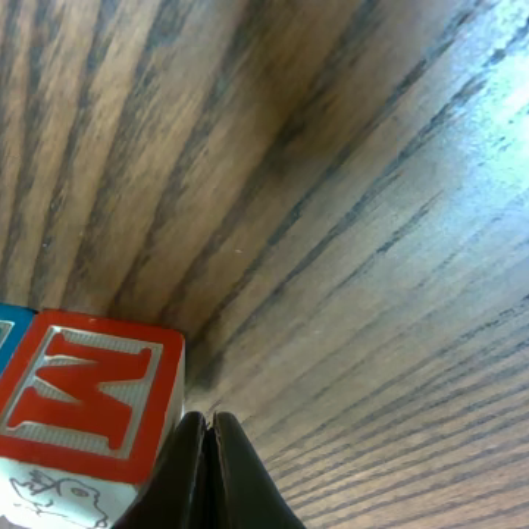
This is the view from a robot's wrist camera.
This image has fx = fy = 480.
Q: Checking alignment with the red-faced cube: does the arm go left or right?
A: Left.
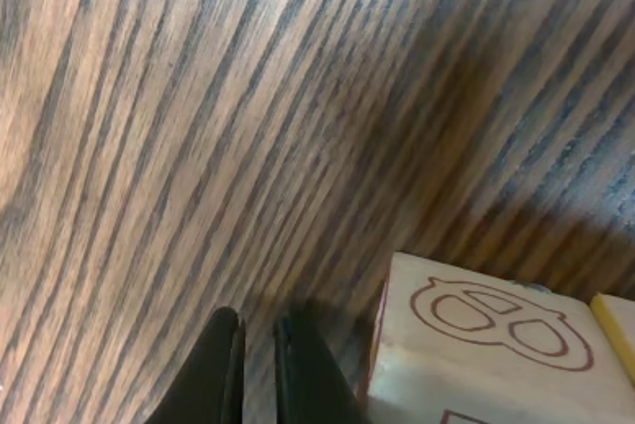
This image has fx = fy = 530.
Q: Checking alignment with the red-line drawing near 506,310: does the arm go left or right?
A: Right.
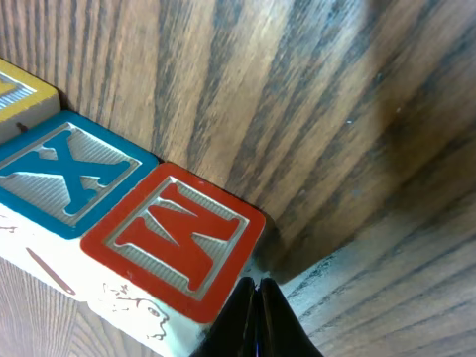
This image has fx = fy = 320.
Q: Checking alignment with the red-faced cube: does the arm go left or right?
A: Left.
